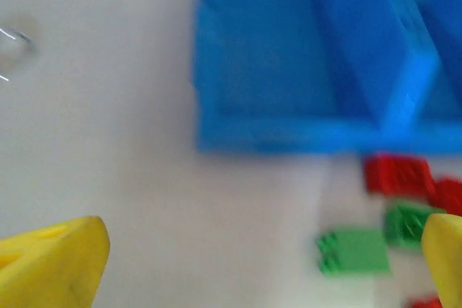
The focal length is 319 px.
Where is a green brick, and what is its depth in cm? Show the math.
Position in the image: (354, 252)
Opposite edges: (319, 252), (386, 249)
Apparent size = √((386 - 319)² + (252 - 249)²) = 67 px
Actual size ≈ 4.8 cm
Depth = focal length · actual size / apparent size = 319 · 4.8 / 67 = 22.9 cm
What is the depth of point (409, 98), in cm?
23.1
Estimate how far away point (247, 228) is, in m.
0.244
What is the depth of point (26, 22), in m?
0.292
